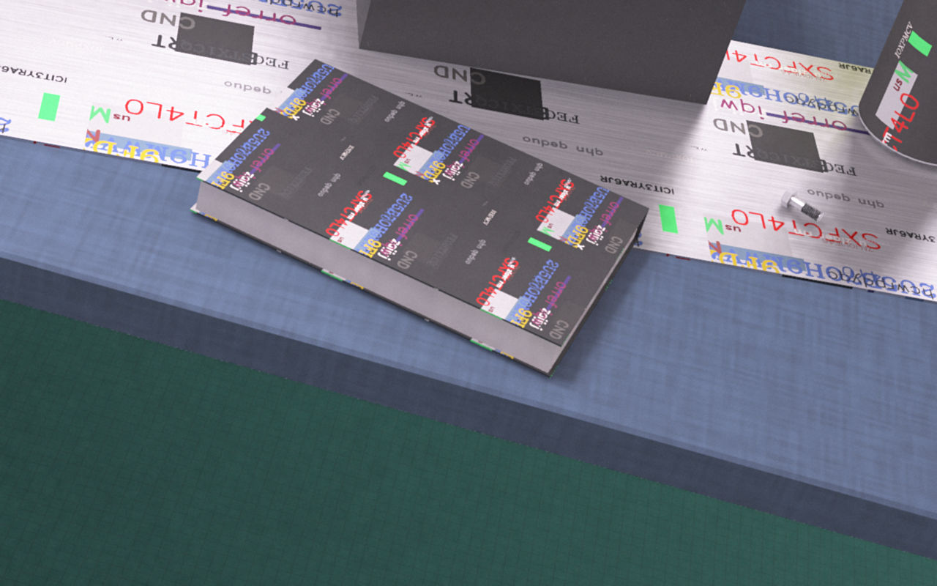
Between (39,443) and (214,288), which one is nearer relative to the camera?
(214,288)

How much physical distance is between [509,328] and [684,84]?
0.267 metres

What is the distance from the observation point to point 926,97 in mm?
1165

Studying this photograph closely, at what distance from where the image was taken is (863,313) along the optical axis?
1076 mm

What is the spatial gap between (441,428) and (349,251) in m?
1.117

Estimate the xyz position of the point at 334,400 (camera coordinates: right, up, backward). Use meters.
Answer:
(-0.133, -0.106, -2.083)

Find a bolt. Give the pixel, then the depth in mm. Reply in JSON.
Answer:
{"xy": [800, 204], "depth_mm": 1122}

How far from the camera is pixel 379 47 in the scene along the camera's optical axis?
3.764 feet

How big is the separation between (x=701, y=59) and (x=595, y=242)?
18.7 centimetres

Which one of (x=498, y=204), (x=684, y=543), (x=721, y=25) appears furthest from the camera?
(x=684, y=543)

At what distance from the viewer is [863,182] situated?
116.6 cm

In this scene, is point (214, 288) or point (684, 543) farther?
point (684, 543)

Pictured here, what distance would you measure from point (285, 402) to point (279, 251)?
1.077 metres

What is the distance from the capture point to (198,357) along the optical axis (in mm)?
2083

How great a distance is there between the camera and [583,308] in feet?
3.239

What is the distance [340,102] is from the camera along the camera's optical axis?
1.067 meters

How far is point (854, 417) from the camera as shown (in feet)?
3.313

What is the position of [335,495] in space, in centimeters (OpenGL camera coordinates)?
(-12.5, -19.0, -198.3)
